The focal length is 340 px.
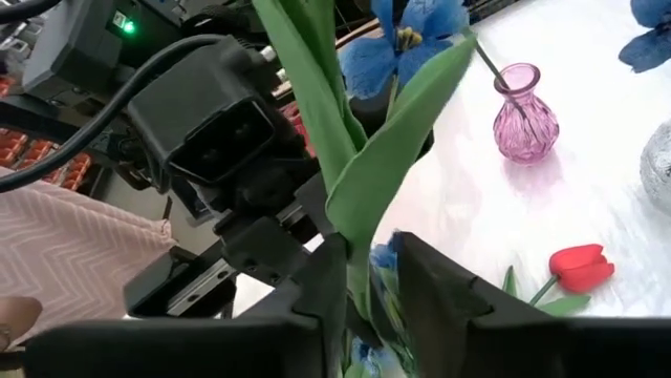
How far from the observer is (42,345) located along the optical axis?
0.036m

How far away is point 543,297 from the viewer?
0.996 ft

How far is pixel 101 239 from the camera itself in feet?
5.980

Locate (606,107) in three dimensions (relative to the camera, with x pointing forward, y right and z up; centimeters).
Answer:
(36.3, 29.0, 9.0)

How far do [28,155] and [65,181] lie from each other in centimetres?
35.5

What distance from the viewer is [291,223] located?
17.1cm

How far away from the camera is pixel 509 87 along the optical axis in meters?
0.304

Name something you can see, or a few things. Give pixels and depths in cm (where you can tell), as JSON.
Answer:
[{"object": "broad green leaf", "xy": [393, 158], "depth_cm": 9.8}, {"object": "small pink glass vase", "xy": [523, 109]}]

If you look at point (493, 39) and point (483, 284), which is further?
point (493, 39)

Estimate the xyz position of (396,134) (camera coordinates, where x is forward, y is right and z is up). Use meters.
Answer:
(0.094, 0.016, 0.015)

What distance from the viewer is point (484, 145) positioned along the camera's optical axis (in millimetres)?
416

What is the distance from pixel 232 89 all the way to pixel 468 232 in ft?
1.024

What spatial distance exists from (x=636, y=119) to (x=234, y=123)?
15.90 inches

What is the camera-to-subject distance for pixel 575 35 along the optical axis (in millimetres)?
434

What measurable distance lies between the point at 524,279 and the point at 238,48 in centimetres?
31.6

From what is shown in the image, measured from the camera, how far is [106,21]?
6.02 inches

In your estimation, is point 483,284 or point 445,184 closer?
point 483,284

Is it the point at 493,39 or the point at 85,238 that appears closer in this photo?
the point at 493,39
